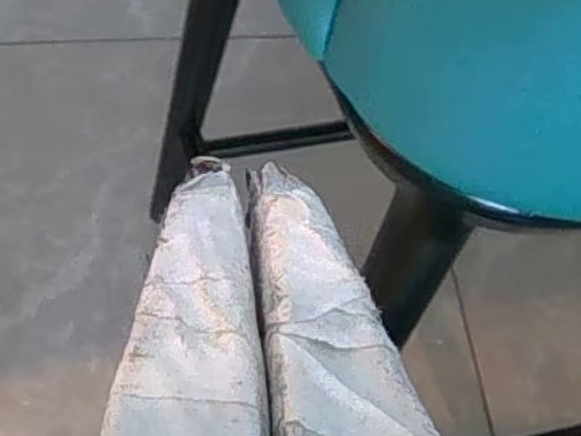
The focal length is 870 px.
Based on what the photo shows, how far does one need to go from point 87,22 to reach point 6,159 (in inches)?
9.36

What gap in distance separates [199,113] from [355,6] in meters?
0.48

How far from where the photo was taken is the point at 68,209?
3.105ft

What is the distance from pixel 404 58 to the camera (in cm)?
29.5

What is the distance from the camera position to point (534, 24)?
24.3cm

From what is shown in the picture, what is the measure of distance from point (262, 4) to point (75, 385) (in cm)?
58.1

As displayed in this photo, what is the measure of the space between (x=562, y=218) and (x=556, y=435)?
47.0 centimetres

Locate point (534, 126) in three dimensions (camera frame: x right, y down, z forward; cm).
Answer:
(7.3, -2.8, 27.8)

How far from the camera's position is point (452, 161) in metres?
0.32

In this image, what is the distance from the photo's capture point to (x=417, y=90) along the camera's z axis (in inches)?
11.80

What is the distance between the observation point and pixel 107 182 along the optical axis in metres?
0.97

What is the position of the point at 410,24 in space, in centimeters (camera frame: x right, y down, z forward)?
(3.6, -6.0, 28.2)

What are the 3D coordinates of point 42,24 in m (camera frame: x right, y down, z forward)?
(-0.322, -0.249, 1.089)

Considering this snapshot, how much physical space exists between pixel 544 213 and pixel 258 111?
759 millimetres

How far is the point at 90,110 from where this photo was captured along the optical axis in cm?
102.5

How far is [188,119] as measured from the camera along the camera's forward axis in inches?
30.40

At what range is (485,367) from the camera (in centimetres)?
92.3
